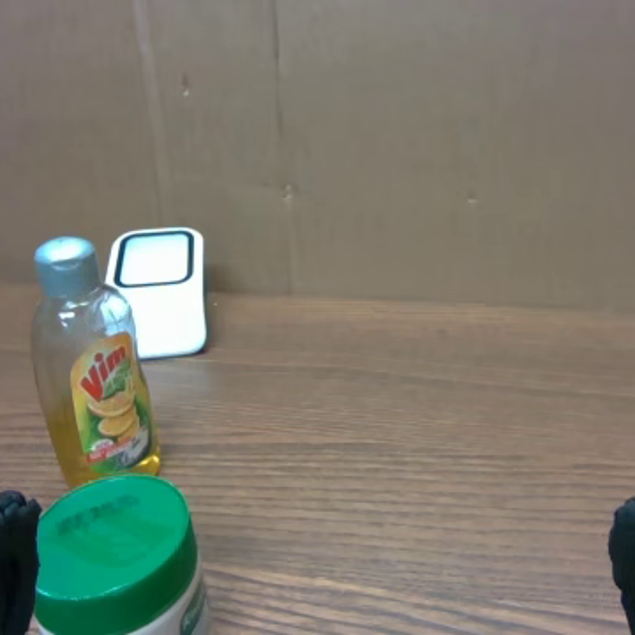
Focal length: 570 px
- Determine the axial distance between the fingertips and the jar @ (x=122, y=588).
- ~7.5 cm
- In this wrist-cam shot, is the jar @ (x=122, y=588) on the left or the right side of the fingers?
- Left
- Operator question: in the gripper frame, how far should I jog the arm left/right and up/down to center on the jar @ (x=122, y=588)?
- Left by 7.9 cm; down by 10.6 cm
